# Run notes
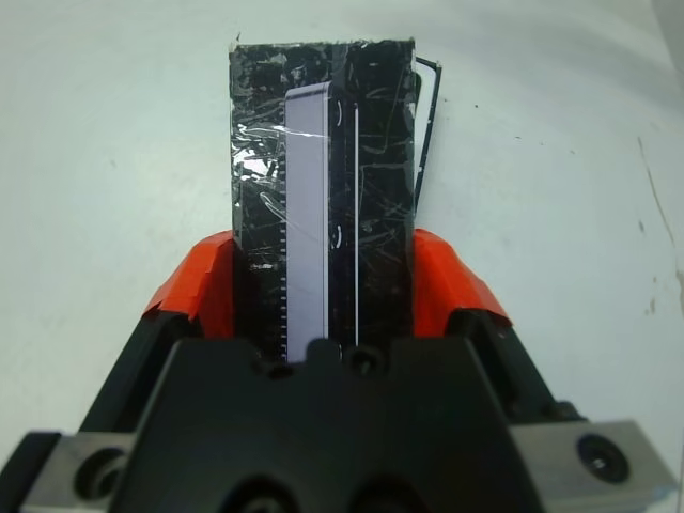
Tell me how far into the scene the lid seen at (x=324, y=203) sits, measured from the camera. approximately 107 millimetres
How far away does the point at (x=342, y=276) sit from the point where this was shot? approximately 107 millimetres
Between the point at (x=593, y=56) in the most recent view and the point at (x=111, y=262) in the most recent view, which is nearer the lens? the point at (x=111, y=262) in the most recent view
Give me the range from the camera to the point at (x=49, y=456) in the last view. approximately 51 millimetres
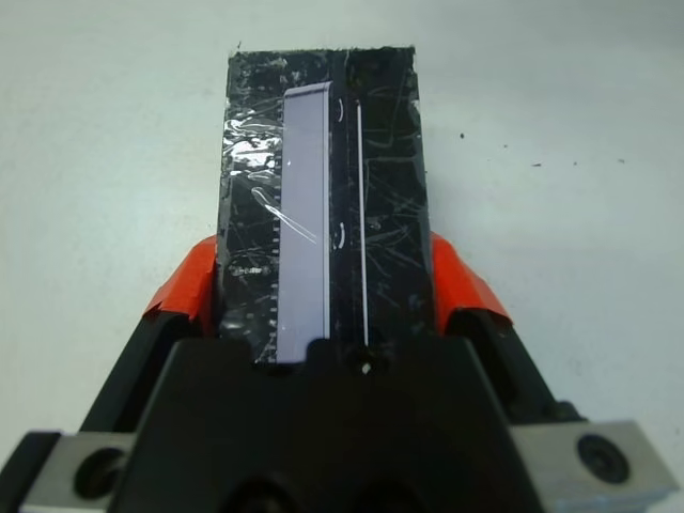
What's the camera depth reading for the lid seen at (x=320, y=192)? approximately 101 millimetres
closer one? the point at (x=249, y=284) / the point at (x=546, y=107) the point at (x=249, y=284)
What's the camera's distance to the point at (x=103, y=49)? approximately 177 millimetres
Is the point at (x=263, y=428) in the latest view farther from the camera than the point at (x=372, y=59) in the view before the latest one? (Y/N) N
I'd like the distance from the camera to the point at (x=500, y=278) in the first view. approximately 153 millimetres
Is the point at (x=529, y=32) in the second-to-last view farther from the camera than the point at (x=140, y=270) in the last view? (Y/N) Y
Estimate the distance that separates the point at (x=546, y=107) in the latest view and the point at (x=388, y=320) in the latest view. approximately 148 millimetres
